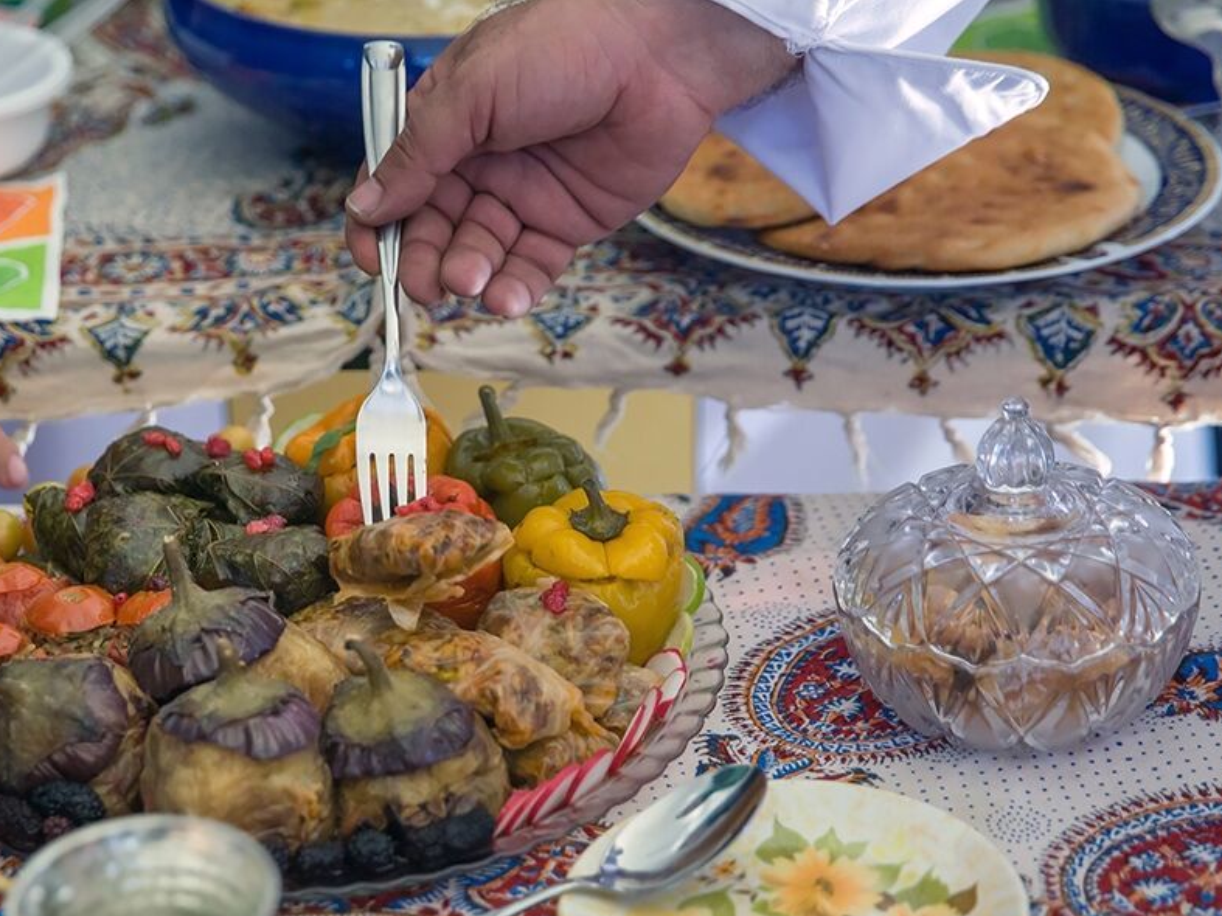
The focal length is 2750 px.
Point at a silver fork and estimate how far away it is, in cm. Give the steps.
Pixel: (390, 390)
Endpoints: (382, 39), (390, 513)
Size in the image = sqrt((390 - 382)^2 + (513 - 39)^2) = 474 px
Actual size: about 20.9 cm
Distance = focal length * actual size / size in the image = 2750 * 20.9 / 474 = 121.3 cm
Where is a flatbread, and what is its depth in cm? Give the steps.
Pixel: (985, 207)
Endpoints: (772, 249), (1131, 174)
Size in the image = sqrt((1131 - 772)^2 + (249 - 174)^2) = 367 px
Actual size: about 19.7 cm
Distance = focal length * actual size / size in the image = 2750 * 19.7 / 367 = 147.6 cm
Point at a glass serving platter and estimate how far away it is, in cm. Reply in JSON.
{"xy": [536, 801], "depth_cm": 104.8}
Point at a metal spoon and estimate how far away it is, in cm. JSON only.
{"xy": [620, 868], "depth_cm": 102.3}
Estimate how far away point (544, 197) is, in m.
1.385
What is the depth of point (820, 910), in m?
1.017
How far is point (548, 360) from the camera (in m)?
1.541
